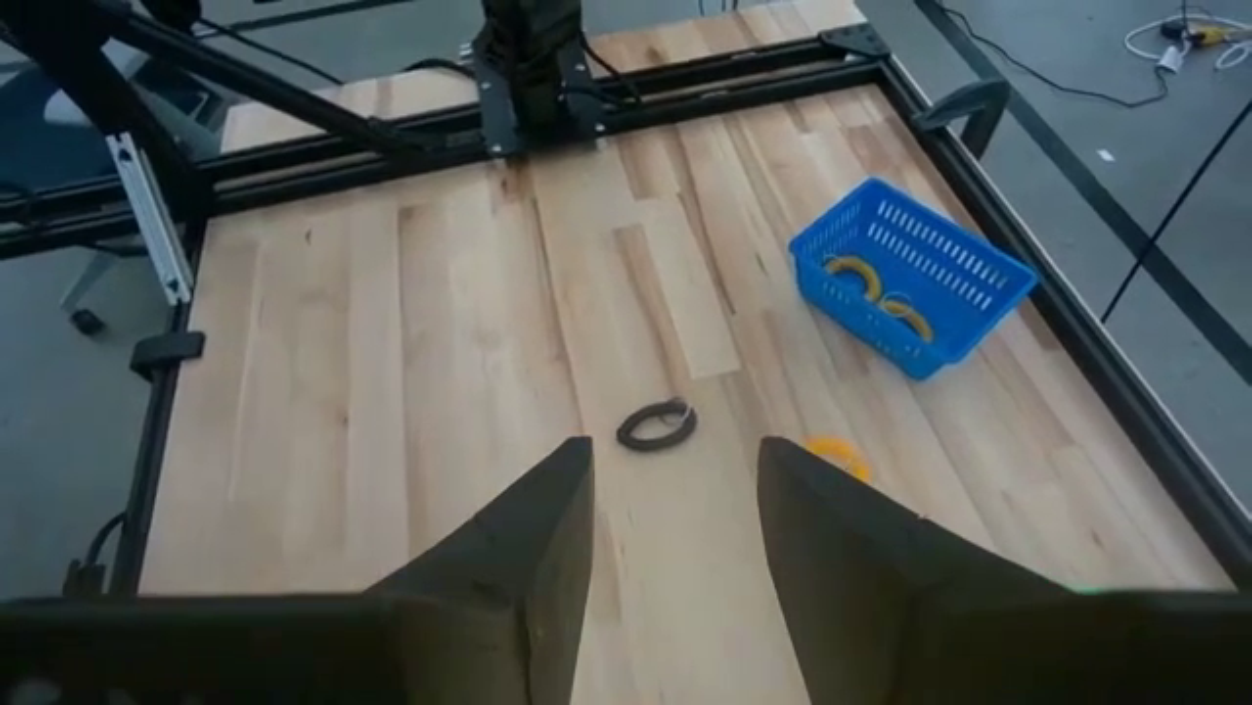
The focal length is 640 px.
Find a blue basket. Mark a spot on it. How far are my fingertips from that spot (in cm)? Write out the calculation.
Where the fingertips would meet: at (681, 464), depth ≈ 10.9 cm
Blue basket: at (945, 273), depth ≈ 52.3 cm
Ahead = object depth - fingertip depth = 52.3 - 10.9 = 41.4 cm
Right of the fingertips ≈ 25.9 cm
Down from the fingertips ≈ -8.8 cm
Total distance = √(ahead² + right² + down²) = √(41.4² + 25.9² + (-8.8)²) = 49.6 cm
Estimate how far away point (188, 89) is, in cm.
142.9
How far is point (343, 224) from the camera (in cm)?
62.8
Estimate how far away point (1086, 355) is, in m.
0.486
